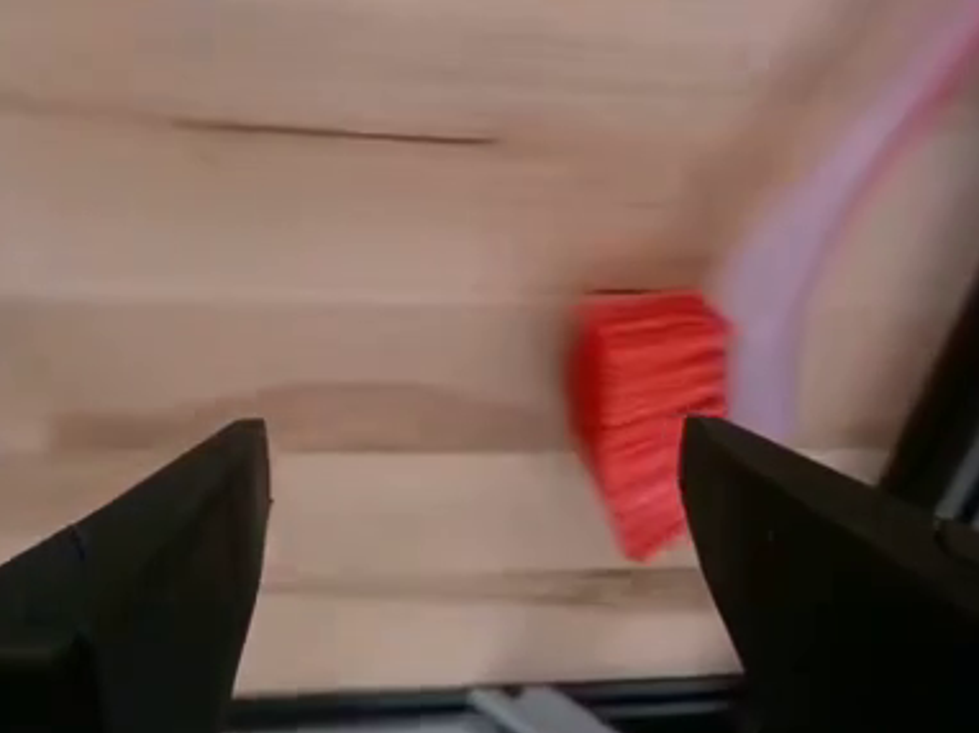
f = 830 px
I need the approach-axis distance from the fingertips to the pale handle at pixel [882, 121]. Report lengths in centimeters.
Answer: About 7.9cm
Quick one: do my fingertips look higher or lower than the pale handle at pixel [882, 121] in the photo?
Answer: Lower
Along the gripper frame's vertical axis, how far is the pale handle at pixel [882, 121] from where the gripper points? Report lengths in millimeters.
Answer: 34mm up
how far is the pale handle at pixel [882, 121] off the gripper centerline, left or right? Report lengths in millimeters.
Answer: 86mm to the right
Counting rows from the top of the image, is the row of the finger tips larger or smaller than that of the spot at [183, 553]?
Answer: Smaller
